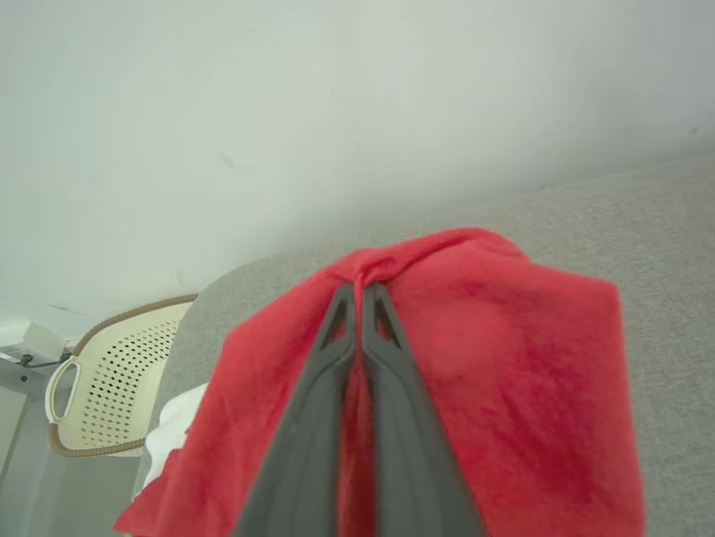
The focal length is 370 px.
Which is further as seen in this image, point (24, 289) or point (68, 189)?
point (24, 289)

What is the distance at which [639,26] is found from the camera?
288mm

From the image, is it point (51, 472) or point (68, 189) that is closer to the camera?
point (68, 189)

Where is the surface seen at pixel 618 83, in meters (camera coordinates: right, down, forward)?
(0.239, -0.170, 0.324)

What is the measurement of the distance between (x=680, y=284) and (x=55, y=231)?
58.0cm

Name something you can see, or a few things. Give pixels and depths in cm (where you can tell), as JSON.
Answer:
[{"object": "red garment", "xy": [510, 373]}, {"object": "cream perforated basket", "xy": [107, 380], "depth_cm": 58.5}]

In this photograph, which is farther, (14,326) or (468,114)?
(14,326)

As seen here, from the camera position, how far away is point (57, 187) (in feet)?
1.189

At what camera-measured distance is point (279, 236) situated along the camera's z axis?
1.422 feet

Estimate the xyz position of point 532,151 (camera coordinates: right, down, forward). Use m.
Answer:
(0.179, -0.120, 0.370)

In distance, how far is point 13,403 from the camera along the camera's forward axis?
61.7 cm

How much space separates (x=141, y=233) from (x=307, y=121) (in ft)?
0.786

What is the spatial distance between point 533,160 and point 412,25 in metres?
0.190

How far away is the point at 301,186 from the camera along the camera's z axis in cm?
38.4

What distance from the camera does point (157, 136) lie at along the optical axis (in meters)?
0.332

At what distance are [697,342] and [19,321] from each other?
0.758m

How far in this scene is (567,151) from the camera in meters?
0.375

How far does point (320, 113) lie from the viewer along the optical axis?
0.328 meters
